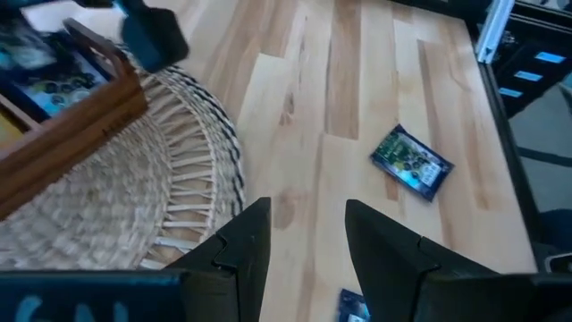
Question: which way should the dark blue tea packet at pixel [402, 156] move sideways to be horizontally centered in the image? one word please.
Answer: Left.

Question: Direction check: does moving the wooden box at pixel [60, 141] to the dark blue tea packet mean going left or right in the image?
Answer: Right.

